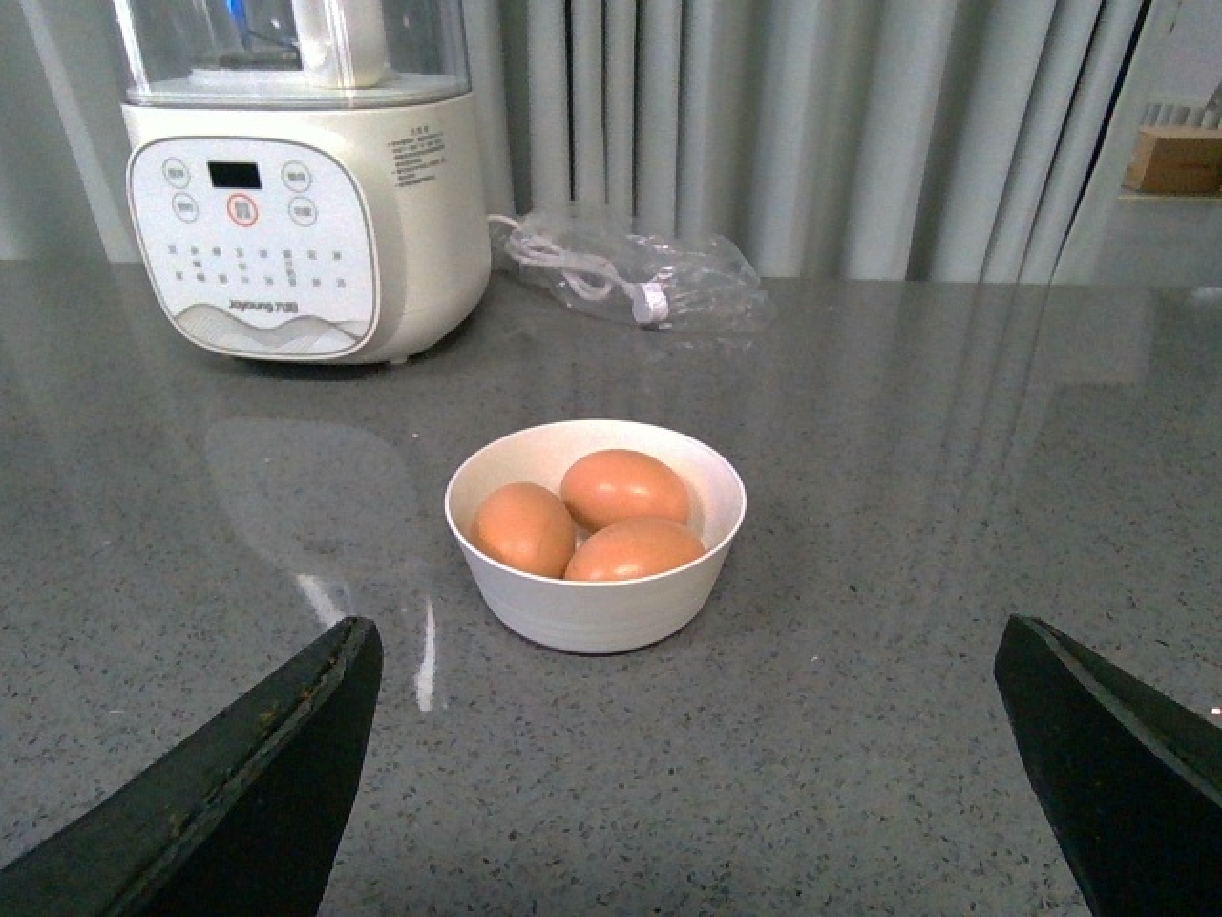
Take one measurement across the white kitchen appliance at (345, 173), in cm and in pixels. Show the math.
Real size ~ 21.2 cm
Opposite edges: (128, 190), (478, 163)
Size in pixels = sqrt((478 - 128)**2 + (190 - 163)**2) = 351 px
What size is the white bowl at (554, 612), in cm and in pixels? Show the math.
Real size ~ 10.7 cm
Opposite edges: (455, 536), (734, 536)
Size in pixels = 734 - 455 = 279 px
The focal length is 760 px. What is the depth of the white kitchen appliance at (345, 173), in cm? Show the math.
Depth = focal length * real size / size in pixels = 760 * 21.2 / 351 = 45.9 cm
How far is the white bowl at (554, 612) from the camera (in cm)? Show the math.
Depth = focal length * real size / size in pixels = 760 * 10.7 / 279 = 29.1 cm
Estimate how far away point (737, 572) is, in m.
0.331
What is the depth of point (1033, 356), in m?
0.548
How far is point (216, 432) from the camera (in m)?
0.437
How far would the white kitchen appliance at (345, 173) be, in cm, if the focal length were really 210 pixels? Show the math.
Depth = focal length * real size / size in pixels = 210 * 21.2 / 351 = 12.7 cm
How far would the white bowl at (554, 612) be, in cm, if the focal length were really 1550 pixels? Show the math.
Depth = focal length * real size / size in pixels = 1550 * 10.7 / 279 = 59.4 cm
